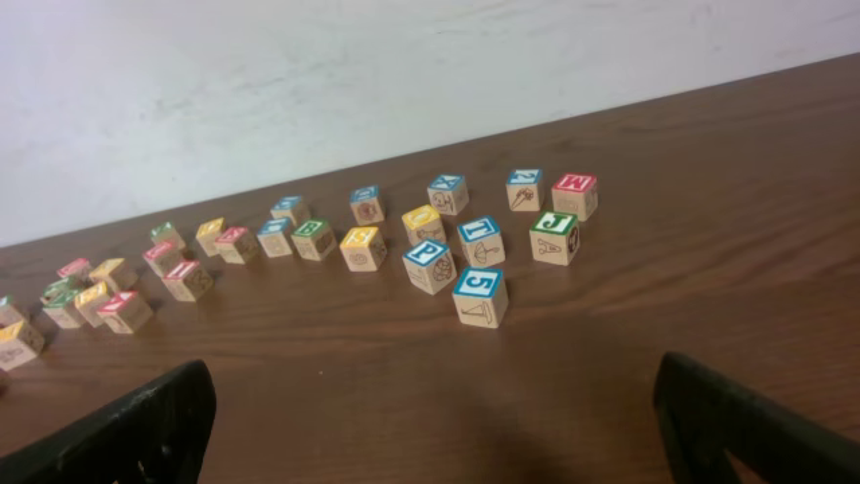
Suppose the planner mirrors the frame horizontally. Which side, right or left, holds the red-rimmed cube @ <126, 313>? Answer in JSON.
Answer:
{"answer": "right"}
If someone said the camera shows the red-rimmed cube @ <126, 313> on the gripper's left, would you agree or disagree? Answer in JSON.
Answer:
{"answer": "agree"}
